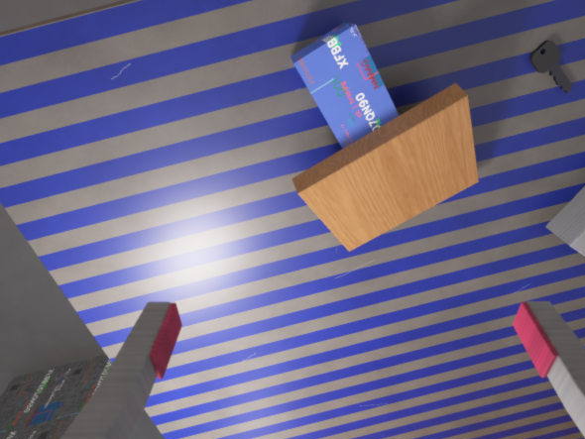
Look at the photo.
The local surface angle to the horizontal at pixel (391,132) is 63 deg.
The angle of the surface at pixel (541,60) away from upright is 90 deg.
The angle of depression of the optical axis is 61 deg.
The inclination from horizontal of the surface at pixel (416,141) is 27 deg.
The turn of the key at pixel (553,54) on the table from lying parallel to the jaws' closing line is 44 deg.
